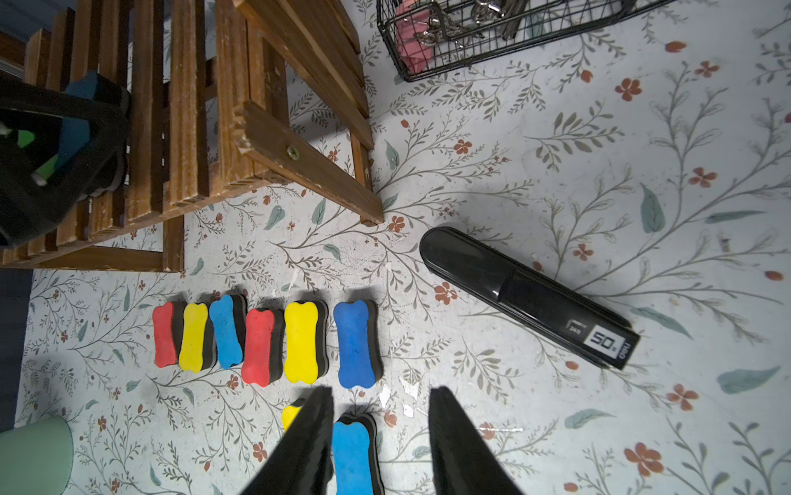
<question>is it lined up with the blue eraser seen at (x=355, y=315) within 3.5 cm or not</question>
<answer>no</answer>
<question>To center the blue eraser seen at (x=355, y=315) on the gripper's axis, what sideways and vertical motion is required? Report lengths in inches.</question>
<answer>left: 1.0 in, then down: 3.1 in</answer>
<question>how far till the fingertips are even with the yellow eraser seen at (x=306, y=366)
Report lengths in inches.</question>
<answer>approximately 4.9 in</answer>
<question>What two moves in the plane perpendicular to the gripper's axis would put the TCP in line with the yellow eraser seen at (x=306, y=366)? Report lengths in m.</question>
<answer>left: 0.074 m, then down: 0.129 m</answer>
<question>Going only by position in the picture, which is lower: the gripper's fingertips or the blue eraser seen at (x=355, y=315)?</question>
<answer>the gripper's fingertips</answer>
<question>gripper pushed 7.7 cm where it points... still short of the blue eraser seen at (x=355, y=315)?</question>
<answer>yes</answer>
